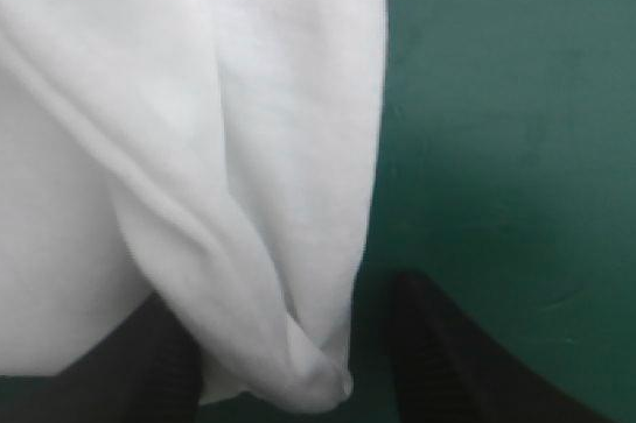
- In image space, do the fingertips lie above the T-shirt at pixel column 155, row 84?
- No
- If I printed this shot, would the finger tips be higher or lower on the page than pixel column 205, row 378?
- Higher
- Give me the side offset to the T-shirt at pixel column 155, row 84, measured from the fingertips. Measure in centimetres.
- Left by 2.4 centimetres
